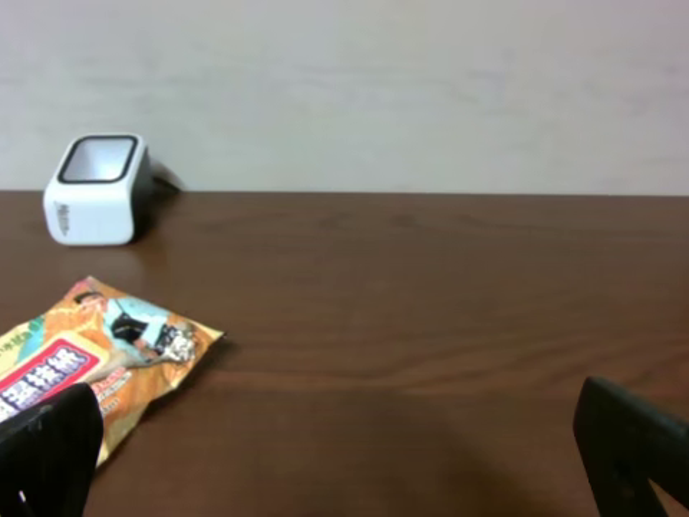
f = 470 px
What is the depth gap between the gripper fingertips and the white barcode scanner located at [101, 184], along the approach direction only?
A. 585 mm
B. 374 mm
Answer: B. 374 mm
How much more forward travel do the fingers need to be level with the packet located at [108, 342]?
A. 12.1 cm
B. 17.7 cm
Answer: B. 17.7 cm
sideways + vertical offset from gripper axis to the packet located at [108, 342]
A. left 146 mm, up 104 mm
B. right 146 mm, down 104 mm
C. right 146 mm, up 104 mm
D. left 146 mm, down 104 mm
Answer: D. left 146 mm, down 104 mm
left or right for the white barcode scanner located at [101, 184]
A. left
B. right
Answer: A. left
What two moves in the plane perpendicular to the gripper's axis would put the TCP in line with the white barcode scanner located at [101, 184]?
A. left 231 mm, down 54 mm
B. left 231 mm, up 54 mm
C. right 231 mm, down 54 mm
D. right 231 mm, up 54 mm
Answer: A. left 231 mm, down 54 mm
